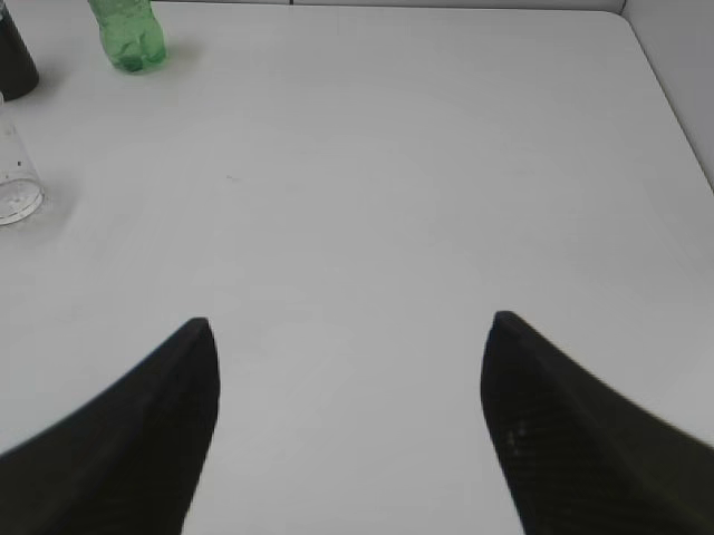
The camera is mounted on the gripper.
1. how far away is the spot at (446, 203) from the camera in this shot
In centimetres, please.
45.0 centimetres
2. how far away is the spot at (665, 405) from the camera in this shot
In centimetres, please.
34.8 centimetres
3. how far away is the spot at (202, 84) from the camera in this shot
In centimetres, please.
54.3 centimetres
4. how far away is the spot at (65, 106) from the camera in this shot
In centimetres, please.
52.2 centimetres
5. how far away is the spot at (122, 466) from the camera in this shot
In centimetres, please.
7.1 centimetres
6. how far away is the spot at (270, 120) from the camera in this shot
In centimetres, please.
51.1 centimetres
